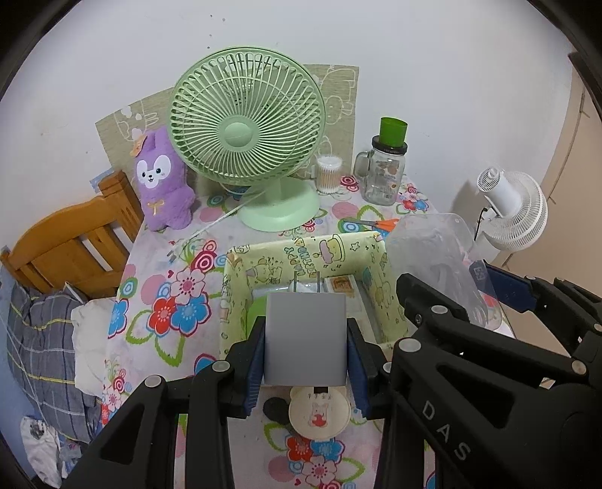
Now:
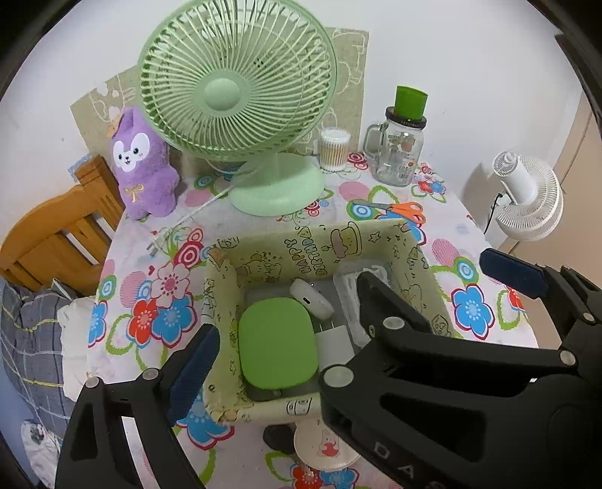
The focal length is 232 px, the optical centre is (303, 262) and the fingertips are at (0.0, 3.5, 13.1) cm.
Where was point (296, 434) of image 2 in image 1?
[290, 406]
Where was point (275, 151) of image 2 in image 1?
[278, 177]
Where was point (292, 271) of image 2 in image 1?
[290, 274]
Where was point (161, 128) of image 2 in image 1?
[186, 155]
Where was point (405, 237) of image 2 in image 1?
[378, 245]
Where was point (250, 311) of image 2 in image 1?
[257, 304]
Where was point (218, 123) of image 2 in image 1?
[234, 156]
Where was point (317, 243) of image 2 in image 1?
[309, 250]
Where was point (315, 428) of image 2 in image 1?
[306, 400]
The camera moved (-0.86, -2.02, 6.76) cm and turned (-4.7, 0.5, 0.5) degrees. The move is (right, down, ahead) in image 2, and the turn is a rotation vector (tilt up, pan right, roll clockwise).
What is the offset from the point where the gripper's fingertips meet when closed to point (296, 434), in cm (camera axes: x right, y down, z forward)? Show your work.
In image 1: (290, 406)
Lens distortion: too large to triangulate
Depth by eye: about 18.7 cm
Right of the camera: about -0.8 cm
Down from the camera: about 17.3 cm
Offset = (right, down, depth) - fingertips = (-0.8, 17.3, 18.7) - (0.0, 3.5, 13.1) = (-0.8, 13.8, 5.6) cm
Would the fingertips close on that exact spot? no
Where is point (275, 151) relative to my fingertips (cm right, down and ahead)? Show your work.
In image 1: (278, 177)
Lens distortion: small
Corrected for the turn = (278, 177) rotated by (4.7, -0.5, -0.5) degrees = (274, 155)
Disparity in y = 155 - 151 = 4 px, too small to triangulate
Depth by eye: about 26.3 cm
Right of the camera: about -3.5 cm
Down from the camera: about -13.9 cm
Offset = (right, down, depth) - fingertips = (-3.5, -13.9, 26.3) - (0.0, 3.5, 13.1) = (-3.5, -17.4, 13.2) cm
Would the fingertips close on that exact spot? no
